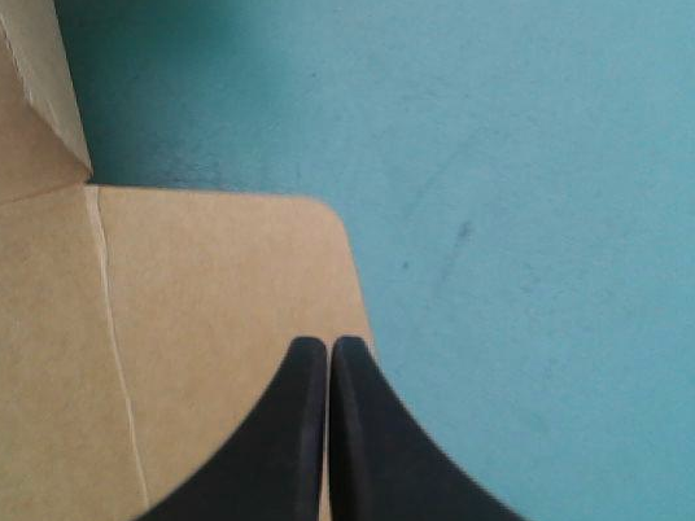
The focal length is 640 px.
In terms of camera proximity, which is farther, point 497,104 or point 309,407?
point 497,104

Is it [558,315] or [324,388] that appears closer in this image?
[324,388]

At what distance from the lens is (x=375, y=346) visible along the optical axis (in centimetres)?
33.3

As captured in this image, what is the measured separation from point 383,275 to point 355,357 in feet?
0.749

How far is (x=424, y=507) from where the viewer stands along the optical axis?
2.78 inches

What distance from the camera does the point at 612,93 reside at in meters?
0.370

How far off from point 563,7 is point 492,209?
0.129 metres

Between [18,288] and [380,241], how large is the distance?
0.569 ft

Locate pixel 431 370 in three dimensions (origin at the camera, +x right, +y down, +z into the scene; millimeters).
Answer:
(43, 56, 337)

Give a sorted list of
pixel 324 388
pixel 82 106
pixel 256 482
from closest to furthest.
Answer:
pixel 256 482 < pixel 324 388 < pixel 82 106

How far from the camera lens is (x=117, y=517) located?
0.909 ft

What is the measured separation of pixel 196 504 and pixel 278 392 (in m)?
0.029

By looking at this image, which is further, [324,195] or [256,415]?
[324,195]

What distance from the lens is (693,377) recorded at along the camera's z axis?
361 mm

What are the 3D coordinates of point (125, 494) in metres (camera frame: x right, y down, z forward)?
(-0.094, 0.099, 0.278)

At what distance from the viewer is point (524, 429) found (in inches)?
13.48

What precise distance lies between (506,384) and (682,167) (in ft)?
0.531

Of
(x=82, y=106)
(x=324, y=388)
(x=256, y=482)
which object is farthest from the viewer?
(x=82, y=106)

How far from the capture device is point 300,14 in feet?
1.132

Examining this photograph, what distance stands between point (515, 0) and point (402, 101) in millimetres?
93

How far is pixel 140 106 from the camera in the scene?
32.7cm

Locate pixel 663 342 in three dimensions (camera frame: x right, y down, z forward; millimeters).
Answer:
(170, 44, 360)

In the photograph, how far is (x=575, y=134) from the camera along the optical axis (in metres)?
0.364
